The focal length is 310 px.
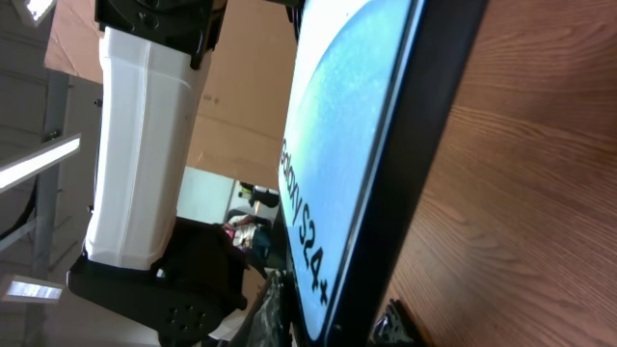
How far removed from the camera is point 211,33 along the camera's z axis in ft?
0.67

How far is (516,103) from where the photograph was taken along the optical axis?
0.44 m

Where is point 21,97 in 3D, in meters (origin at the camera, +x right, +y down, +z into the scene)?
(-2.829, -0.740, 3.084)

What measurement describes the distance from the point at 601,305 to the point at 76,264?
46.1cm

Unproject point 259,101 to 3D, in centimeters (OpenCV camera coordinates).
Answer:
(-13.2, -20.2, 89.9)

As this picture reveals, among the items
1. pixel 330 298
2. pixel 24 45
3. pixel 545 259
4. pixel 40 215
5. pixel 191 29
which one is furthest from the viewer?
pixel 40 215

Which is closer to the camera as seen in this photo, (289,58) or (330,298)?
(330,298)

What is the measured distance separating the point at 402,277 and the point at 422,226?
105mm

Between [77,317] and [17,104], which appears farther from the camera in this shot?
[77,317]

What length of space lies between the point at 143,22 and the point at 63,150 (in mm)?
3752

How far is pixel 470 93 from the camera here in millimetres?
540

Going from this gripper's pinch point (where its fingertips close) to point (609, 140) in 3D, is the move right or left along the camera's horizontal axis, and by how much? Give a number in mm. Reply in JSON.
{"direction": "right", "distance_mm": 314}

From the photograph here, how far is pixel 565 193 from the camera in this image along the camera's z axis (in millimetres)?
347

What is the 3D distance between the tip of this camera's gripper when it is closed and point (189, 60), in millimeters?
162

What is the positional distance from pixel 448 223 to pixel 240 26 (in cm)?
72.9

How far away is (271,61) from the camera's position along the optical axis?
2.890 ft

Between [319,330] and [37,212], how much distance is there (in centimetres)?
444.0

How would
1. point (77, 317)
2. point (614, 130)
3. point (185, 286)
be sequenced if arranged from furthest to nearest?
point (77, 317)
point (614, 130)
point (185, 286)

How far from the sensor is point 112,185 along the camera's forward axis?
0.22 m

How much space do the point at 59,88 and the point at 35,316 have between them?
270.6 centimetres

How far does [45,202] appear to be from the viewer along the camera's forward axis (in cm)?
338.7

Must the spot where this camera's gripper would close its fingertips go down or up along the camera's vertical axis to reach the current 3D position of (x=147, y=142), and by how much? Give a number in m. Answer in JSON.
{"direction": "up", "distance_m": 0.055}

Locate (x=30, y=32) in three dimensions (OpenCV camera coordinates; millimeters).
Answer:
(-2631, -1336, 2963)

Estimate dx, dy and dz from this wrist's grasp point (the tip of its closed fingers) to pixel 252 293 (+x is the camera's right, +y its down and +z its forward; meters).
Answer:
(-0.051, 0.080, 0.202)

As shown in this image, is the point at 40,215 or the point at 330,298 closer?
the point at 330,298

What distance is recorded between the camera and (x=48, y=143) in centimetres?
313.7

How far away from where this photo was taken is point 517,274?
0.38m
